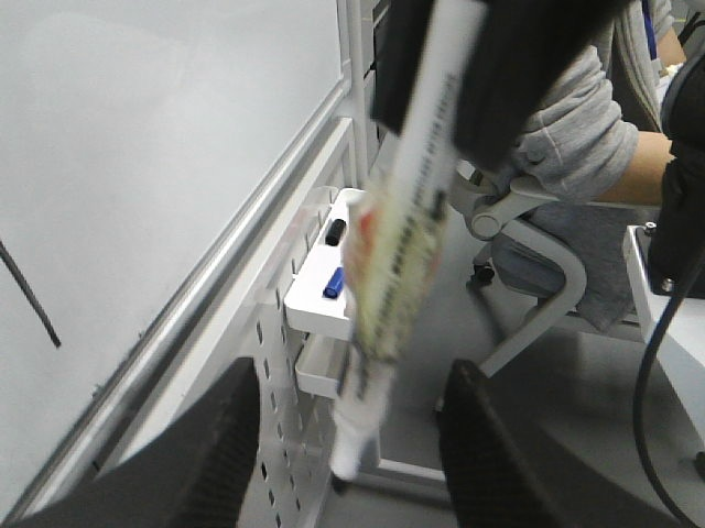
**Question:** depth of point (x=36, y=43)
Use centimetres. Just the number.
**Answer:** 18.7

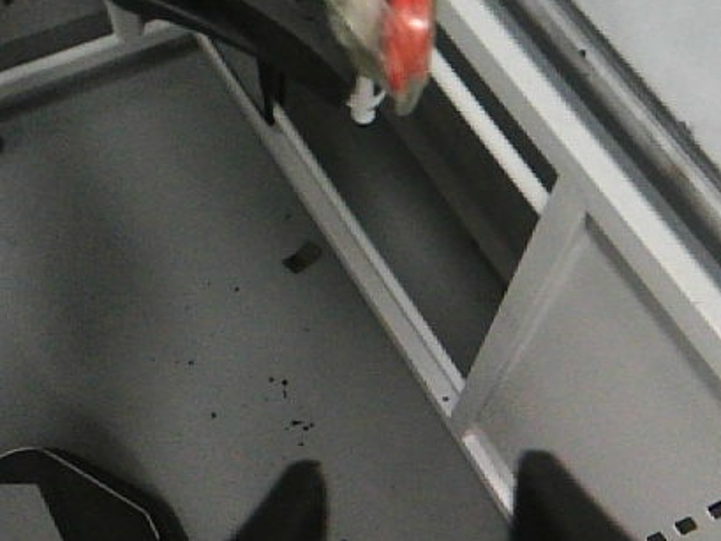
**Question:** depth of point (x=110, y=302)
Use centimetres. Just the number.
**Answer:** 116.1

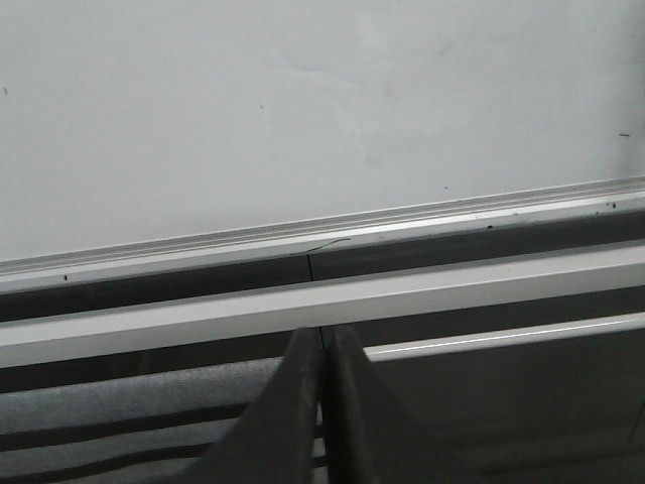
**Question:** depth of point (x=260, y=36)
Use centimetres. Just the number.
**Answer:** 19.9

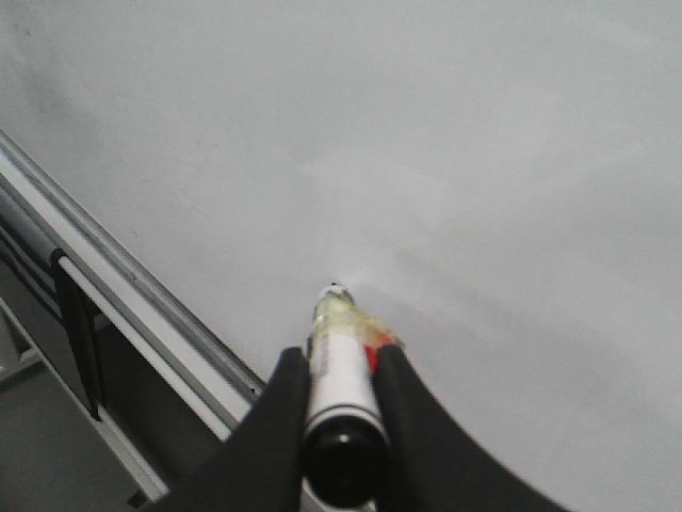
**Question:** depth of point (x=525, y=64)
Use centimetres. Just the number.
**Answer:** 13.0

